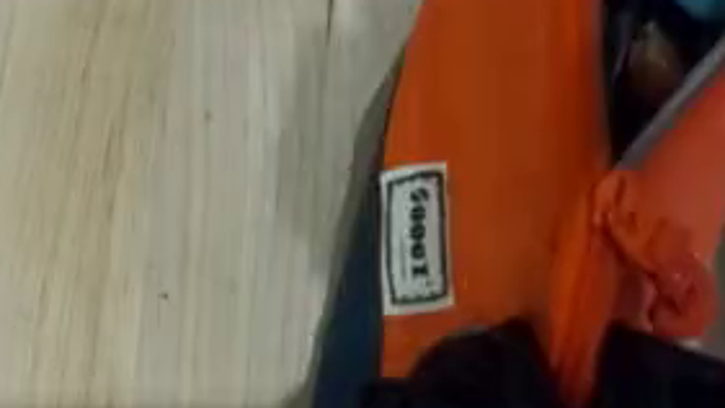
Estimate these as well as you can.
In camera coordinates, the bag at (486,109) has a depth of 8 in.
The scene depth at the zipper at (625,264) is 7 in.
For the spot at pixel (607,357) versus the spot at pixel (109,339), the deeper object is the spot at pixel (109,339).
